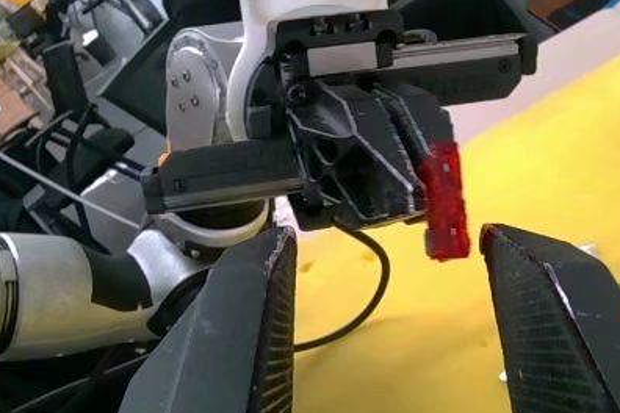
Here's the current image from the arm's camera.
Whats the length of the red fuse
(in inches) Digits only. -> 0.9
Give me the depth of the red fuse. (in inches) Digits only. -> 4.2
